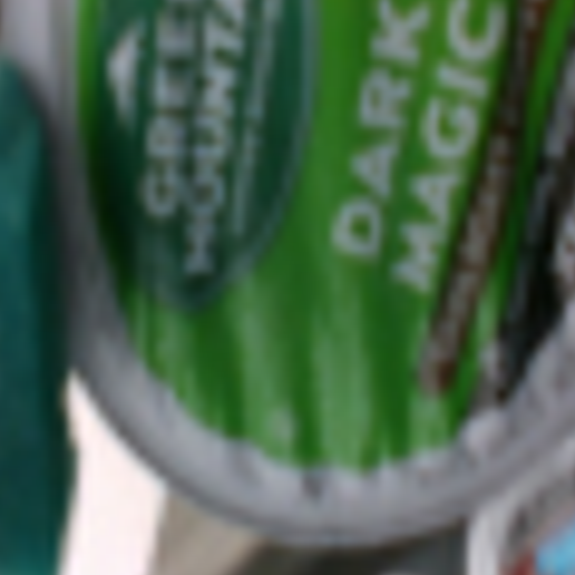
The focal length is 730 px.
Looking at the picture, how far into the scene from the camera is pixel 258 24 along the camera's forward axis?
0.09m

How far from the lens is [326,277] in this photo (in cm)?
10.9

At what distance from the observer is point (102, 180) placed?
4.18 inches

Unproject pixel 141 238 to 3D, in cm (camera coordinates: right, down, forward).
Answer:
(-2.2, -0.7, 10.9)

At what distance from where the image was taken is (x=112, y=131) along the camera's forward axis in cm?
10.2

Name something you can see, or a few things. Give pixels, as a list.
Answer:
- kcup [316,160]

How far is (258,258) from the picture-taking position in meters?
0.11

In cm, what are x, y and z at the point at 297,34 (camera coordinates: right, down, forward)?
(0.1, -3.3, 9.2)

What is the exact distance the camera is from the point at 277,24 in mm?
92

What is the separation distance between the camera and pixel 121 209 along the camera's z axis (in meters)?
0.11

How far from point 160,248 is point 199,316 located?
0.041ft

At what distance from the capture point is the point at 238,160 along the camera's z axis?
10.2cm

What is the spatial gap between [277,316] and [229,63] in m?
0.04

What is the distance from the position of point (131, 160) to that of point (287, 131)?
0.02 m
